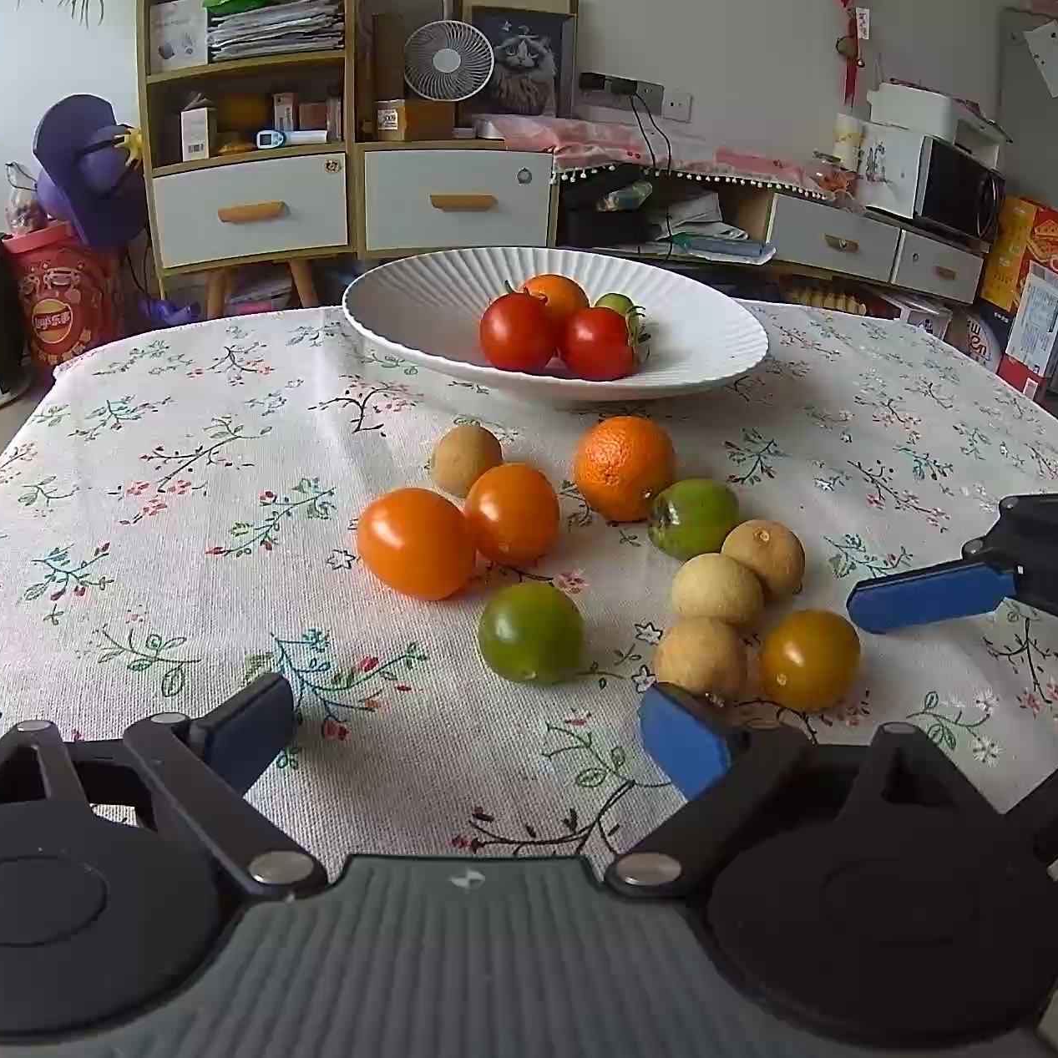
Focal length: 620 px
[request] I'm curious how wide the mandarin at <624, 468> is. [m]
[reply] 0.032 meters
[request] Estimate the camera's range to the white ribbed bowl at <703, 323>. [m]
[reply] 0.297 meters
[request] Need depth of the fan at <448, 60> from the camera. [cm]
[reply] 93.4 centimeters
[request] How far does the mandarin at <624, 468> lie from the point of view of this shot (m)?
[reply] 0.197 meters
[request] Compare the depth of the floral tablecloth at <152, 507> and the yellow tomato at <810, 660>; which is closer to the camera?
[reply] The yellow tomato
